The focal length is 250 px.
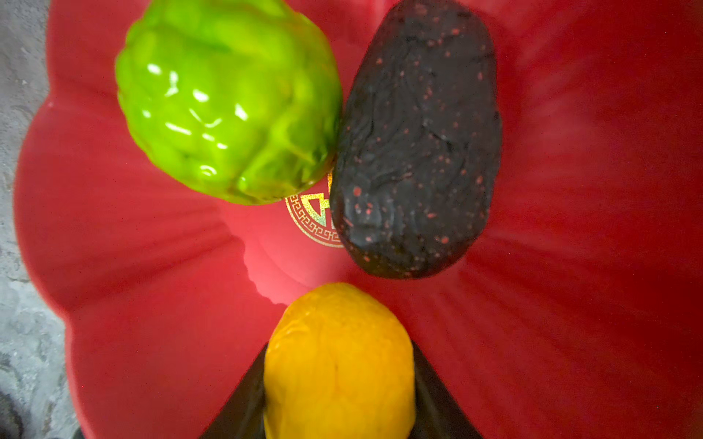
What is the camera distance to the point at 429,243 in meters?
0.067

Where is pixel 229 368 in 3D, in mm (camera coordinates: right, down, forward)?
(-47, 64, 109)

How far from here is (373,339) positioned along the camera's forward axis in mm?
68

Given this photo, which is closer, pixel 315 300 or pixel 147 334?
pixel 315 300

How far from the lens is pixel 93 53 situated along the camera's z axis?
0.332ft

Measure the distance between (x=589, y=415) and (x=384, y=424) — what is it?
65 mm

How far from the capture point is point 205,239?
0.416 feet

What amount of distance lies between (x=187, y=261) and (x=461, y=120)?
12.7 cm

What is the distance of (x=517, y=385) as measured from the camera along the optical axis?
86 mm

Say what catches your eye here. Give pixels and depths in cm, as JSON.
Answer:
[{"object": "yellow-orange fruit", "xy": [338, 365], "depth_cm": 6.4}, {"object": "gold emblem", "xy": [311, 222], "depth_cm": 12.5}]

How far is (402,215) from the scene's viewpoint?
6.6cm

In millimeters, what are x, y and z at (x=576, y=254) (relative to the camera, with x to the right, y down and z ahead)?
(84, 13, 86)

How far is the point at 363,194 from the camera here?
69mm

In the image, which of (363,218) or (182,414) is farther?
(182,414)

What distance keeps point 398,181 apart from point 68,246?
134mm

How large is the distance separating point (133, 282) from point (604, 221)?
18.2cm

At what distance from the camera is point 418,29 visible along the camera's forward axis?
0.069 m

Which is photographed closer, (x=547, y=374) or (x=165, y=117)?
(x=165, y=117)
